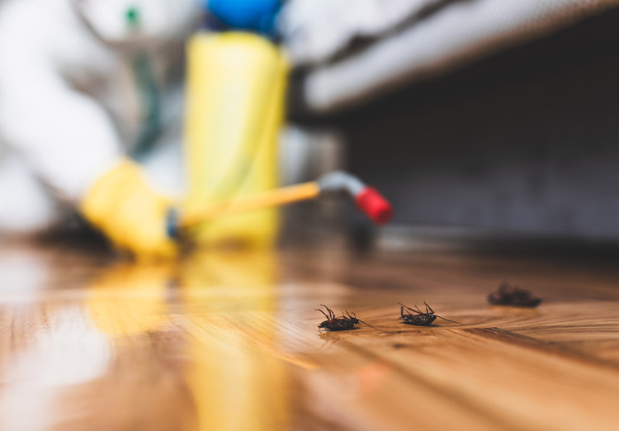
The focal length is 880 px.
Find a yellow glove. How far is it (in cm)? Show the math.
Position in the image: (129, 212)
Edges: (101, 177), (167, 256)
Apparent size = √((167 - 101)² + (256 - 177)²) = 103 px
True size ≈ 15.3 cm
Distance = focal length · true size / apparent size = 880 · 15.3 / 103 = 130.7 cm
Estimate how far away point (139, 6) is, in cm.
144.6
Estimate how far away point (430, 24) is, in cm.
119.8
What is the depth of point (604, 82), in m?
1.19
